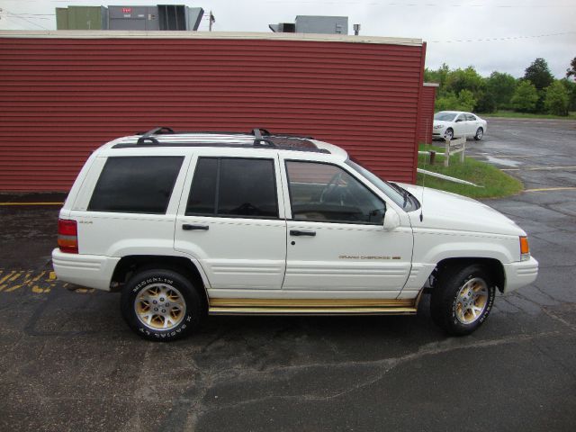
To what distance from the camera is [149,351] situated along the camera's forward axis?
14.3 ft

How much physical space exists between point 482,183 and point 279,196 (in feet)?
33.5

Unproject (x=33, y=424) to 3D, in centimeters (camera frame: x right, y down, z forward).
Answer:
(-171, 140, 336)

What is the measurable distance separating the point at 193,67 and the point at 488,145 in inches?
743

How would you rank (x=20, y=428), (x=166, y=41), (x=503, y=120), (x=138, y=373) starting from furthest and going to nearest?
(x=503, y=120), (x=166, y=41), (x=138, y=373), (x=20, y=428)

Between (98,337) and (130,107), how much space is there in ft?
24.2

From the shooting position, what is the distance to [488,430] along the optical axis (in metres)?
3.39

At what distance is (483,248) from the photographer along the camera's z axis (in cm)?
448

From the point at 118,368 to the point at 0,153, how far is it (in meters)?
8.78

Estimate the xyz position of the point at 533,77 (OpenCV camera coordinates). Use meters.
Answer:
(31.40, -17.69, 63.88)

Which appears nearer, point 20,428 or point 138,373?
point 20,428

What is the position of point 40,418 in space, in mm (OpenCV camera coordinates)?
(-1698, 1389, 3430)

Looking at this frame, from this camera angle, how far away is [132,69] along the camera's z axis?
10.7 m

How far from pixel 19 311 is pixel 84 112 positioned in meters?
6.81

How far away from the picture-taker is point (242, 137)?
507 cm

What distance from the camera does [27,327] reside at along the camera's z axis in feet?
15.5

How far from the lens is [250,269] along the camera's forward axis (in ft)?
14.2

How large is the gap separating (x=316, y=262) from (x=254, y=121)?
7197 mm

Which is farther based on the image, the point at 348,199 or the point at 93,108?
the point at 93,108

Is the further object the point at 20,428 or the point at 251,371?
the point at 251,371

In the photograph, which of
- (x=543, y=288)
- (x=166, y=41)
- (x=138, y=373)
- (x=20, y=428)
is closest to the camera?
(x=20, y=428)

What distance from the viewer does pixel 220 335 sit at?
468 centimetres

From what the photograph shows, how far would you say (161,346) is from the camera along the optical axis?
444cm
